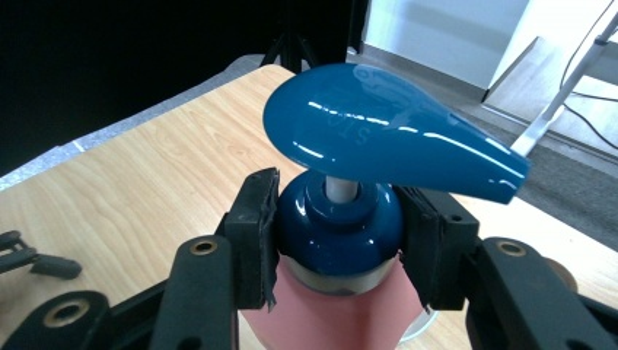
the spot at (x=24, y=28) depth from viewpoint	0.881 m
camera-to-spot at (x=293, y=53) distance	1.562 m
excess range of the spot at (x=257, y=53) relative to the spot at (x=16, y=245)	1.242 m
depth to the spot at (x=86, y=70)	1.043 m
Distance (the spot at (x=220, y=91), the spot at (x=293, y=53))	1.096 m
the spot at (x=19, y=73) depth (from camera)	0.928 m
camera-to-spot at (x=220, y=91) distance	0.566 m
